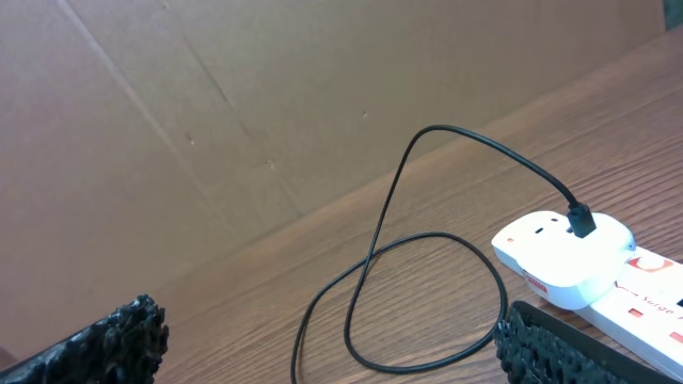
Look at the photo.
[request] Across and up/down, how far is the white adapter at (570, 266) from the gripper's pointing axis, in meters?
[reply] right 0.153m / down 0.069m
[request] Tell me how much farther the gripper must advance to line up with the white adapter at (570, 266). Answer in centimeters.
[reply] 11.5cm
